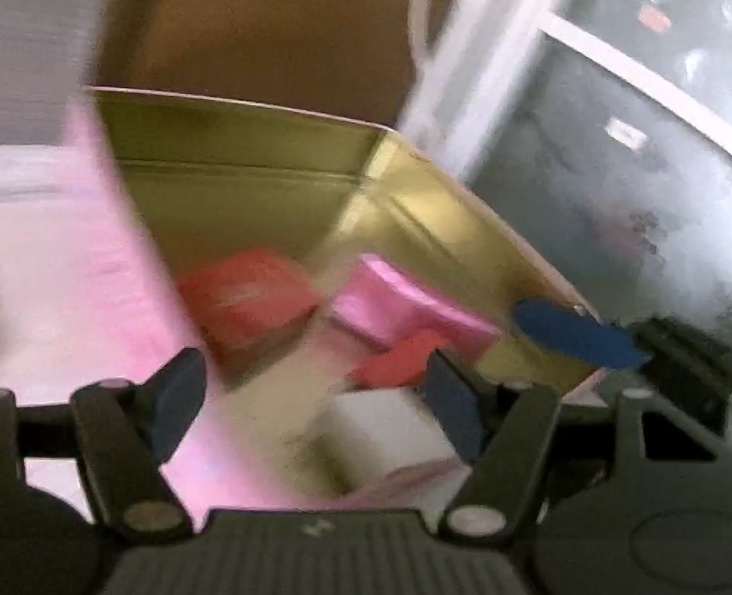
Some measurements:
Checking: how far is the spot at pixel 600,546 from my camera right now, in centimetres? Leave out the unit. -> 5.7
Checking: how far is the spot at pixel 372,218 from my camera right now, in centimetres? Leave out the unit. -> 48.9
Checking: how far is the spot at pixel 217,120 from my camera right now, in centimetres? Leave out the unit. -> 38.1
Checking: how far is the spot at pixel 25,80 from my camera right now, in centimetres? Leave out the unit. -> 31.1
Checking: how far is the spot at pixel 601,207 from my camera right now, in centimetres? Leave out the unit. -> 50.4
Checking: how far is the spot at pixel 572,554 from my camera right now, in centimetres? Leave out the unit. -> 5.7
